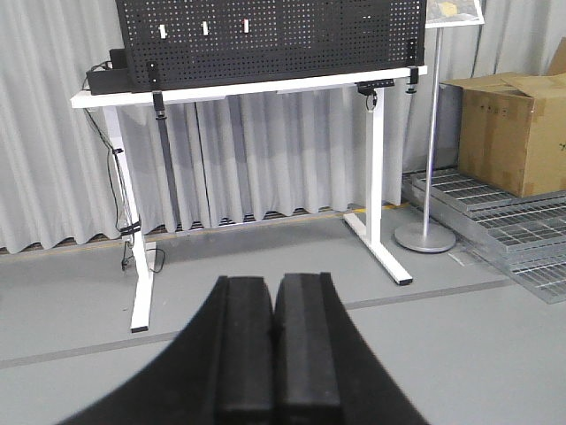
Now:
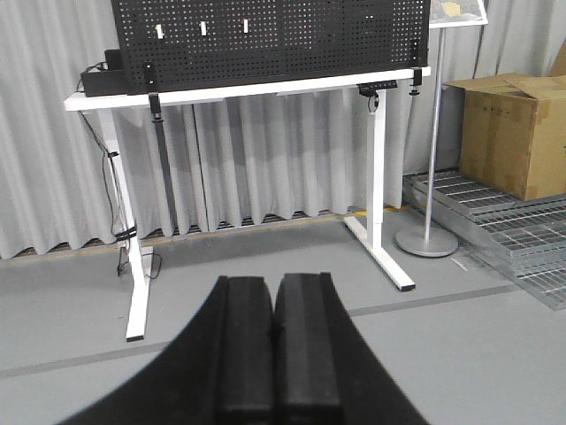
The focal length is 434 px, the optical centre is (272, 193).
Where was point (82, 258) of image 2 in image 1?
[87, 252]
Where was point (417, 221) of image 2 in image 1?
[416, 218]
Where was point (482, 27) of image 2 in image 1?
[480, 26]
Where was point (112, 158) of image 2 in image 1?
[117, 154]
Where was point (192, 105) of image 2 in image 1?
[194, 103]
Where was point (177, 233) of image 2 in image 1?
[180, 229]
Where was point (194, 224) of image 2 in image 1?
[196, 220]
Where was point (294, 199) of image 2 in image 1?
[295, 196]
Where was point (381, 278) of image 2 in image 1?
[379, 273]
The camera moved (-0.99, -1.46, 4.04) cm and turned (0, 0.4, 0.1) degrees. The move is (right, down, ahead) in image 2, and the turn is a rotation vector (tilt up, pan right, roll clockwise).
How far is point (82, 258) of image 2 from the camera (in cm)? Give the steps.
Match in image 1: (87, 252)
Lens distortion: small
Without the rotation = (87, 252) rotated by (0, -0.4, -0.1) degrees = (84, 253)
Shift in y = 253 - 258 = -5 px, too small to triangulate
Estimated depth ≈ 212.2 cm
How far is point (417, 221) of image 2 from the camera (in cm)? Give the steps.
Match in image 1: (416, 218)
Lens distortion: small
Without the rotation = (416, 218) rotated by (0, -0.4, -0.1) degrees = (413, 218)
Shift in x = 413 - 417 = -4 px, too small to triangulate
Estimated depth ≈ 226.1 cm
